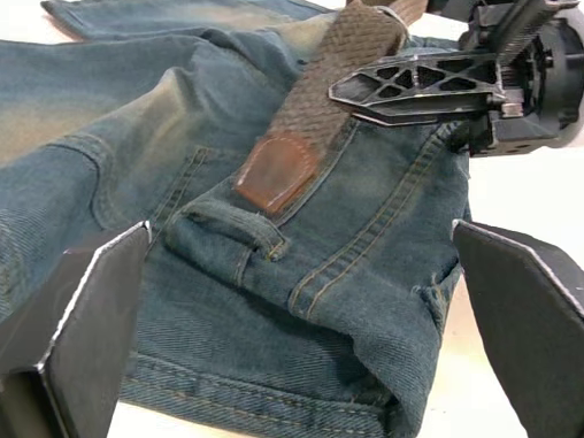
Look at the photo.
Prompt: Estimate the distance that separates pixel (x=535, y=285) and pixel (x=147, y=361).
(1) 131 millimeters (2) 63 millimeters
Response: 1

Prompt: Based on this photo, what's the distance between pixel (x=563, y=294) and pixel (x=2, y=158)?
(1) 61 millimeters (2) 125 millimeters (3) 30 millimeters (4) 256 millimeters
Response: 4

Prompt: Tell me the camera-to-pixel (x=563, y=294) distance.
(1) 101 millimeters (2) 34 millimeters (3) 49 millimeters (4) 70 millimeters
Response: 4

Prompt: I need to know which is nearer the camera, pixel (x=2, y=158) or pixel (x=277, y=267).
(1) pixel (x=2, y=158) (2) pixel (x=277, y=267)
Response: 2

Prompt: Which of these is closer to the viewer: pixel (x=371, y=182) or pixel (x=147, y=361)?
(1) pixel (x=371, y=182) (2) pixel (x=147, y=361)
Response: 2

